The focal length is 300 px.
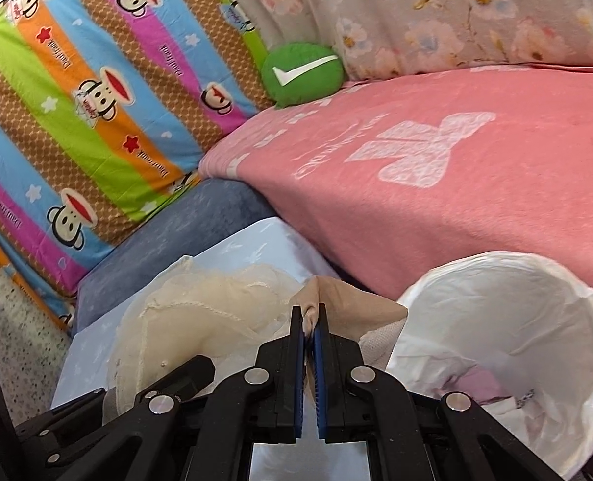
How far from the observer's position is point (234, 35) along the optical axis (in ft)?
3.47

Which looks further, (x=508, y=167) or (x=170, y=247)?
(x=170, y=247)

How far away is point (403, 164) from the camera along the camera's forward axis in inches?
17.46

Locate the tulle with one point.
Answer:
[190,307]

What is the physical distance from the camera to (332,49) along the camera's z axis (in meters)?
1.11

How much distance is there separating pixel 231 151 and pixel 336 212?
0.65 metres

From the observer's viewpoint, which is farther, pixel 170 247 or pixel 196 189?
pixel 196 189

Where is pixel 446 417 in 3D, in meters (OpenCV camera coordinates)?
(0.037, 0.045, 0.060)

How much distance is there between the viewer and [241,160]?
0.89 metres

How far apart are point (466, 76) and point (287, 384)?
89.3cm

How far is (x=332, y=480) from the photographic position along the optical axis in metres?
0.19

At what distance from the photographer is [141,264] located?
0.78 metres

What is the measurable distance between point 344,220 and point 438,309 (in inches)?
9.78

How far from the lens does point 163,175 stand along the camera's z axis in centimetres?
106.9

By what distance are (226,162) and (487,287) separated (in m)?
0.87

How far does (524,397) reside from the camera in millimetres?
283

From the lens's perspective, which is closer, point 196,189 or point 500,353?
point 500,353

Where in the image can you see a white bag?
(592, 331)

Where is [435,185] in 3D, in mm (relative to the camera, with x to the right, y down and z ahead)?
(186, -75, 373)
